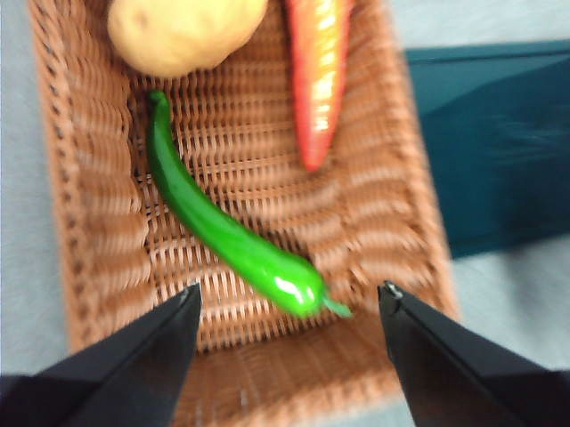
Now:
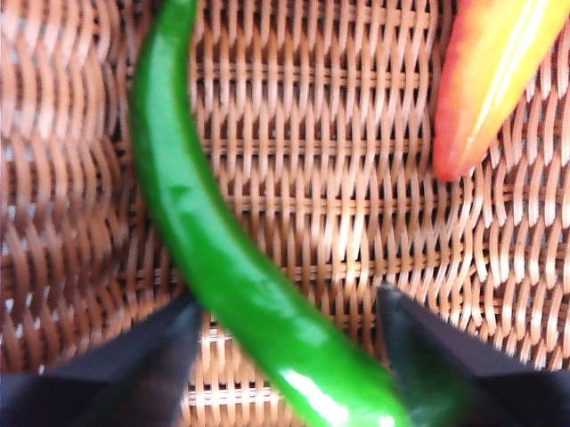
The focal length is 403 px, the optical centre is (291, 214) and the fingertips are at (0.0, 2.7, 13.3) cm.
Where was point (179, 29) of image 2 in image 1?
[164, 117]
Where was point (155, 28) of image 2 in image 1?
[152, 118]
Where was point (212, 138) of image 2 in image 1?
[185, 168]
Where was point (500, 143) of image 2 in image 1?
[337, 149]
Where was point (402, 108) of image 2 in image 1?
[282, 139]
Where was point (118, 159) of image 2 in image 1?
[139, 185]
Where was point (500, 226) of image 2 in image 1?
[349, 192]
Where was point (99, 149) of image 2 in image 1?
[130, 180]
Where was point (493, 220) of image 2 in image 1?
[345, 189]
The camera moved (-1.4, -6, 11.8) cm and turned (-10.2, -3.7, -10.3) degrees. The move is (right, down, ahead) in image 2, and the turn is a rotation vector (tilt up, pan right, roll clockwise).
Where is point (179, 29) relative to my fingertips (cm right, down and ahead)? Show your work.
Match in image 1: (164, 117)
Lens distortion: small
Without the rotation = (164, 117) rotated by (10.2, 3.7, 10.3) degrees = (211, 19)
Shift in x = 211 - 179 = 32 px
Pixels from centre = 211 - 291 = -80 px
Depth = (focal length · move right - pixels from centre · move ahead) / shift = (403 · (-1.4) - (-80) · 11.8) / 32 = (-564.2 - (-944)) / 32 = 379.8 / 32 = 11.9 cm
Right of the camera = (x - centre x) · depth / focal length = (179 - 291) · 11.9 / 403 = -3.3 cm
Down from the camera = (y - centre y) · depth / focal length = (29 - 214) · 11.9 / 403 = -5.5 cm
From the fingertips = (right, down, depth) - fingertips = (-3.3, -5.5, 11.9) - (0.0, 2.7, 13.3) = (-3.3, -8.2, -1.4) cm
Between the fingers? no
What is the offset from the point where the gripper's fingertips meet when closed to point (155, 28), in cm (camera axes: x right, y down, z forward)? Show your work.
Match in image 1: (152, 118)
Lens distortion: small
Without the rotation = (152, 118) rotated by (10.2, 3.7, 10.3) degrees = (199, 18)
Shift in x = 199 - 155 = 44 px
Pixels from centre = 199 - 291 = -92 px
Depth = (focal length · move right - pixels from centre · move ahead) / shift = (403 · (-1.4) - (-92) · 11.8) / 44 = (-564.2 - (-1085.6)) / 44 = 521.4 / 44 = 11.8 cm
Right of the camera = (x - centre x) · depth / focal length = (155 - 291) · 11.8 / 403 = -4.0 cm
Down from the camera = (y - centre y) · depth / focal length = (28 - 214) · 11.8 / 403 = -5.4 cm
From the fingertips = (right, down, depth) - fingertips = (-4.0, -5.4, 11.8) - (0.0, 2.7, 13.3) = (-4.0, -8.1, -1.5) cm
Between the fingers? no
